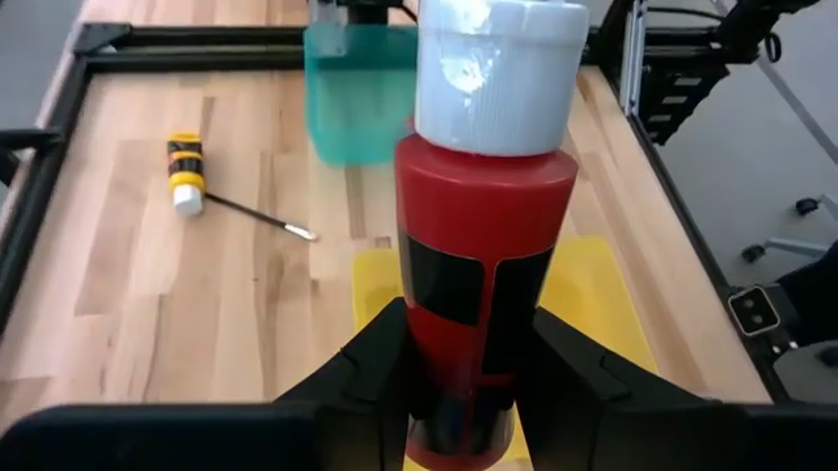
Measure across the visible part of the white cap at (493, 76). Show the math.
Physical size ≈ 2.4 cm
Endpoints: (418, 73), (574, 80)
Apparent size = √((574 - 418)² + (80 - 73)²) = 156 px
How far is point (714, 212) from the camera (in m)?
1.63
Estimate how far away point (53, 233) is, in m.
0.44
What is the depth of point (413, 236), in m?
0.07
